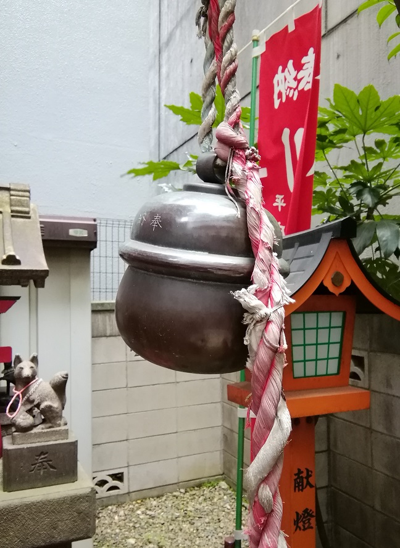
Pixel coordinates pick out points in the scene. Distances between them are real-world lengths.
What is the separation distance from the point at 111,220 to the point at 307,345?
387cm

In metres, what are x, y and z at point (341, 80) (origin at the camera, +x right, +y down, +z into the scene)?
(0.99, -1.36, 2.92)

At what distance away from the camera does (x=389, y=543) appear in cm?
239

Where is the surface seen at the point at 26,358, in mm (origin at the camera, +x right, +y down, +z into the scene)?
(-1272, 621, 3068)

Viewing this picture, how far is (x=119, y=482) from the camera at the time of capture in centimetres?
390

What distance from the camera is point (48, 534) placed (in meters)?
2.07

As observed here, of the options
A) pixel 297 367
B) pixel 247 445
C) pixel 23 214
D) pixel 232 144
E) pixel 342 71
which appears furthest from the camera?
pixel 247 445

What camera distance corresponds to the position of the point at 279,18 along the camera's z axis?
2111 millimetres

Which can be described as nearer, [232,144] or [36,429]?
[232,144]

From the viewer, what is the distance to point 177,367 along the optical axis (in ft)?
1.84

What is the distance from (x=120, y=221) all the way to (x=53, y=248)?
6.92 feet

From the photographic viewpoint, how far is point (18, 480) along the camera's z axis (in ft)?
6.83

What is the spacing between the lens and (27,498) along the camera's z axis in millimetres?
2041

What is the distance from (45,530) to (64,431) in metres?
0.47

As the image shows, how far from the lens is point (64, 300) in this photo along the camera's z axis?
10.5 ft

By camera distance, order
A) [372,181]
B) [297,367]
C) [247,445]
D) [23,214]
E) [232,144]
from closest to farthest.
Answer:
[232,144], [297,367], [372,181], [23,214], [247,445]

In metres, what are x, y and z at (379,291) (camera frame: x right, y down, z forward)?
(0.71, 0.07, 1.64)

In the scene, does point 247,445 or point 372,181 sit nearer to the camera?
point 372,181

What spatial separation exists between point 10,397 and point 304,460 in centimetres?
172

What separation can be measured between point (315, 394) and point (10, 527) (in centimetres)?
159

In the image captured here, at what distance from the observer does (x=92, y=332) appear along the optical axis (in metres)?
3.94

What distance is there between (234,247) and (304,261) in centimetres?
116
